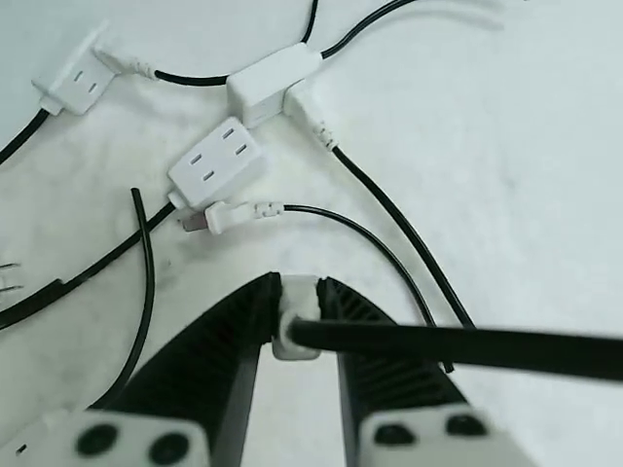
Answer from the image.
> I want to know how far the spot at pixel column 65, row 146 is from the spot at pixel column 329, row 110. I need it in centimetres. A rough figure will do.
About 16 cm.
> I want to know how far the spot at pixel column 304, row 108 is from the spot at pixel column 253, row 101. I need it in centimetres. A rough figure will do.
About 3 cm.
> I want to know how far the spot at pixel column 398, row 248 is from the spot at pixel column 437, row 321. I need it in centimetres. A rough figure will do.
About 4 cm.
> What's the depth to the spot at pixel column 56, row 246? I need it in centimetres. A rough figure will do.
About 25 cm.
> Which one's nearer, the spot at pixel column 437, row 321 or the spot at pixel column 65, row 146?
The spot at pixel column 437, row 321.
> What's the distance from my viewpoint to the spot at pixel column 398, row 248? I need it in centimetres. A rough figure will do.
About 23 cm.
